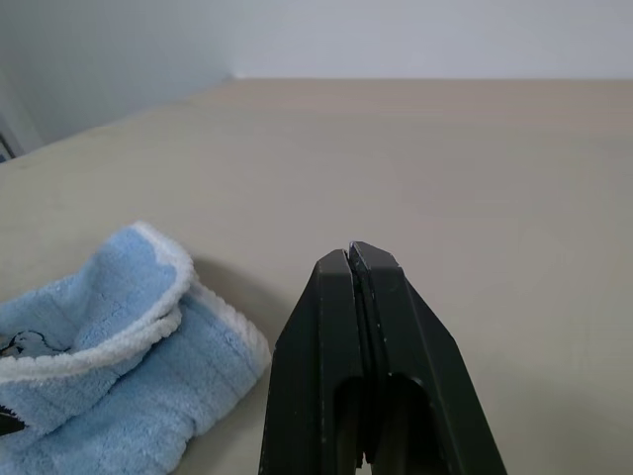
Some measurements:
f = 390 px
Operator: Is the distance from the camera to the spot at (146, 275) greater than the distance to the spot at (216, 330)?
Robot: Yep
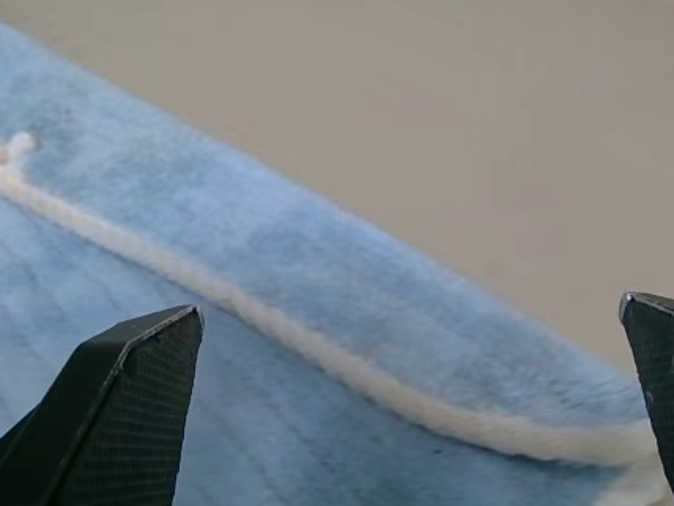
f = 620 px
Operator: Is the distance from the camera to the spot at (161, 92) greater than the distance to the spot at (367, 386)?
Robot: Yep
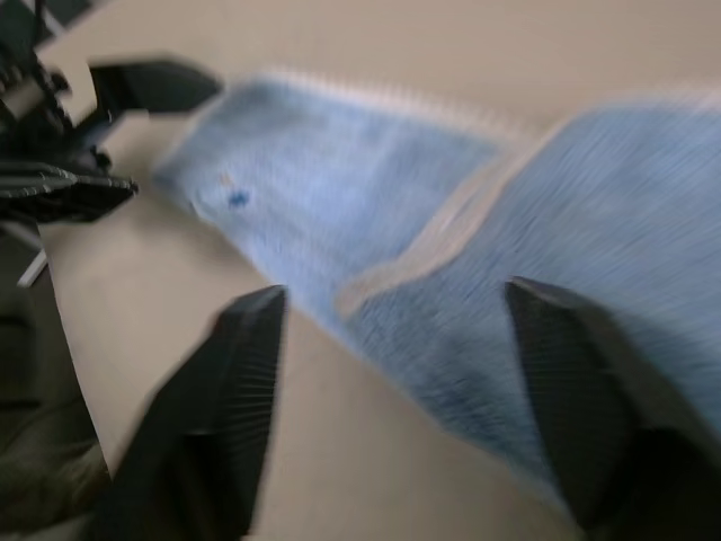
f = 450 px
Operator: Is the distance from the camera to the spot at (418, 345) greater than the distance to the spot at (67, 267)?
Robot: Nope
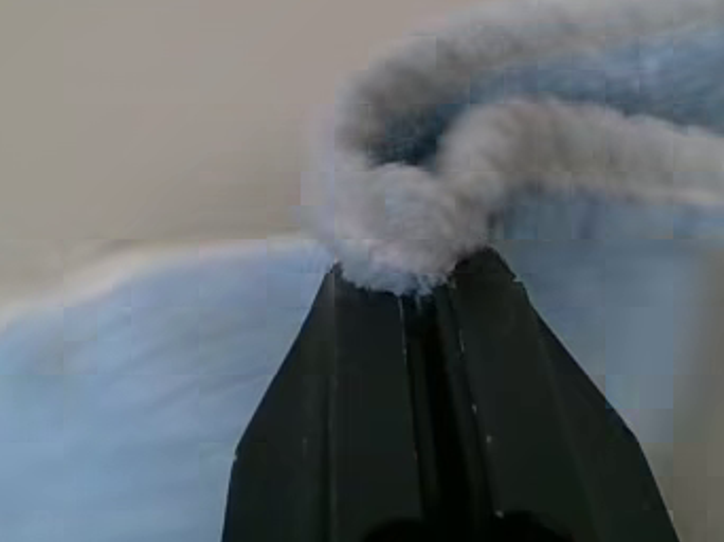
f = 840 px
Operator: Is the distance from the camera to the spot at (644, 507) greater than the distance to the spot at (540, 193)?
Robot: Nope
